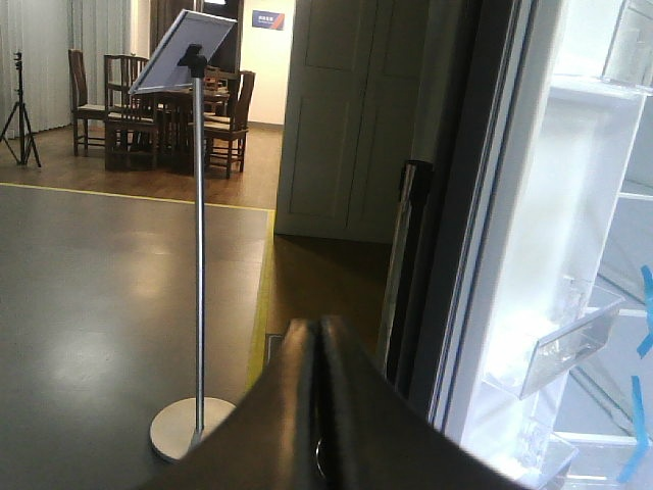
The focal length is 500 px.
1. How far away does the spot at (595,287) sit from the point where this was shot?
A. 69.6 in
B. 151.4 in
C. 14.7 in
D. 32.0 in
D
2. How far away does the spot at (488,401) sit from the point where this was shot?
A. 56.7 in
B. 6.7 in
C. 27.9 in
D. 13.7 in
C
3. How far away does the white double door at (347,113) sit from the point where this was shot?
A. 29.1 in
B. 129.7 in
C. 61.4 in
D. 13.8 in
B
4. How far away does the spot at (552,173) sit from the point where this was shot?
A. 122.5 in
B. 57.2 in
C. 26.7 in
C
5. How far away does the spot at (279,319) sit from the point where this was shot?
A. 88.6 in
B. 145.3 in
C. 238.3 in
A
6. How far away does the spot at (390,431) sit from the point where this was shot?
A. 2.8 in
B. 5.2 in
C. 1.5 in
A
